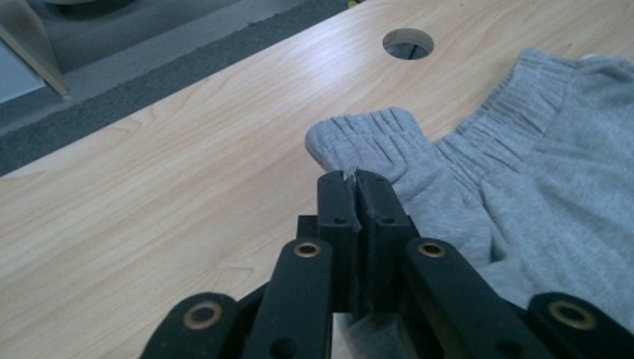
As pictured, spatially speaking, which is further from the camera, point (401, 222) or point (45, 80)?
point (45, 80)

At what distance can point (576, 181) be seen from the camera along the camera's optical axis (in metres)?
0.21

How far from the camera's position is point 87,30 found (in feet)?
4.60

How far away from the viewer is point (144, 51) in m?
1.30

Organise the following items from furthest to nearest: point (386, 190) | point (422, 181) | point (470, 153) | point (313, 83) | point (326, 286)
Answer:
1. point (313, 83)
2. point (470, 153)
3. point (422, 181)
4. point (386, 190)
5. point (326, 286)

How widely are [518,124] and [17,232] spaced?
379 millimetres

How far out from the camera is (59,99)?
1.18 metres

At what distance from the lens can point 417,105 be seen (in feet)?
0.90

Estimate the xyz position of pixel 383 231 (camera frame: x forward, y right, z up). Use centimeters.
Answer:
(8.1, 1.6, -1.3)

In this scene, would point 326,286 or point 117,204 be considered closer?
point 326,286

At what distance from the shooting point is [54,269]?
21.6cm

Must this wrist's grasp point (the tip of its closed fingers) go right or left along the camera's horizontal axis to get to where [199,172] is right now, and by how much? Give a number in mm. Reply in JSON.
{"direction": "left", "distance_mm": 101}

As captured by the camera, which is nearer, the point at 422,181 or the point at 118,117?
the point at 422,181

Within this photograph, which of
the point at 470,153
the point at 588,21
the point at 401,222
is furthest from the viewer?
the point at 588,21

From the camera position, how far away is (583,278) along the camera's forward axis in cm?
17.9

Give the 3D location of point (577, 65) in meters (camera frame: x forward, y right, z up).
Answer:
(0.262, 0.212, 0.093)

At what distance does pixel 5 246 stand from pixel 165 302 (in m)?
0.13

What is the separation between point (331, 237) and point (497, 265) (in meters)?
0.15

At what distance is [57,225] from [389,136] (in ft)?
0.80

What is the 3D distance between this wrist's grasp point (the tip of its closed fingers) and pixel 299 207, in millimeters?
119

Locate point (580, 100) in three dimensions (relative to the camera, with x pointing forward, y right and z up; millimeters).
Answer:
(246, 201, 60)

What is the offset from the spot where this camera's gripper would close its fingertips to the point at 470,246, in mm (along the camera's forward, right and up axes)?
(74, 79, -31)

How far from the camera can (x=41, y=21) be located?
1.44 m

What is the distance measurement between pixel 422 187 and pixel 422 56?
0.579ft

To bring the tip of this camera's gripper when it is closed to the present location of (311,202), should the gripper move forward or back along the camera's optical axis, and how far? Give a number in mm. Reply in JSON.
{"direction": "forward", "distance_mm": 117}

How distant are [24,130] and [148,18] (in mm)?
679

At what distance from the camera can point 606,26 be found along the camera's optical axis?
1.023 feet
